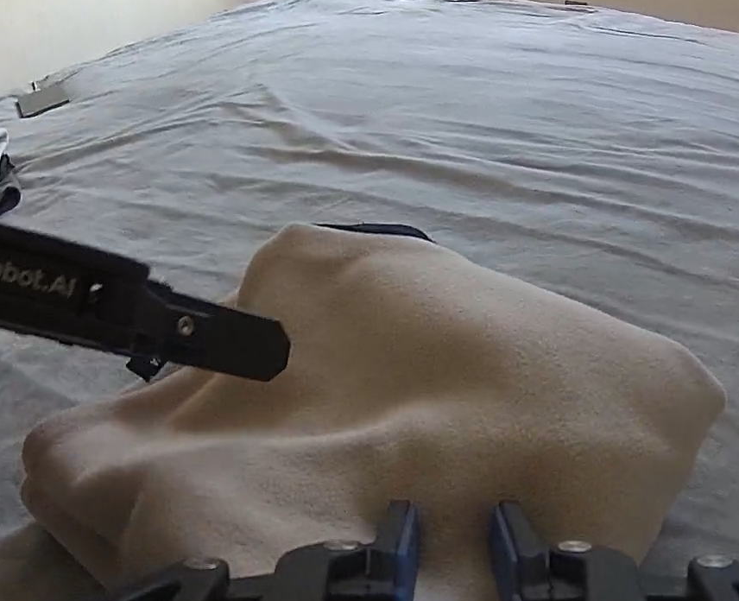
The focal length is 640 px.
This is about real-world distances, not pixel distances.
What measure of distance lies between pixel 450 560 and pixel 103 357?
0.230 m

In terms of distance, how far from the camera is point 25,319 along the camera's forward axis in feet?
0.440

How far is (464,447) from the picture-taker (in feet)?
0.472

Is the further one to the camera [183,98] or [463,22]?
[463,22]

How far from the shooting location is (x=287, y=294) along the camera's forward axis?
0.646 feet

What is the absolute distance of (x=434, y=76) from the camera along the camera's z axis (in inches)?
28.53

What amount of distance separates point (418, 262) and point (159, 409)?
90 mm

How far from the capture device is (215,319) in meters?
0.163

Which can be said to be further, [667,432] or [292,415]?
[292,415]

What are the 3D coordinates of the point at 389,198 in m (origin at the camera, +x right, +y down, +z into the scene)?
(0.013, -0.068, 0.425)

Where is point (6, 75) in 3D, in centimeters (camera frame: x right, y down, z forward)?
(-105.5, -66.3, 155.6)

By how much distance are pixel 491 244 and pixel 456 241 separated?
21 millimetres

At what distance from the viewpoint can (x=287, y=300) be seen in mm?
196

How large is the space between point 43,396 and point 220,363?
16.8 cm

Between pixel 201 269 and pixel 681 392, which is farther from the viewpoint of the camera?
pixel 201 269

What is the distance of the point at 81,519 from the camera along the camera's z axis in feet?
0.507

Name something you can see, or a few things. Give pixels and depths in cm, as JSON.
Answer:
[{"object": "bed", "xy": [527, 120], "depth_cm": 55.8}]

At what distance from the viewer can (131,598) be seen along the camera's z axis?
76 mm
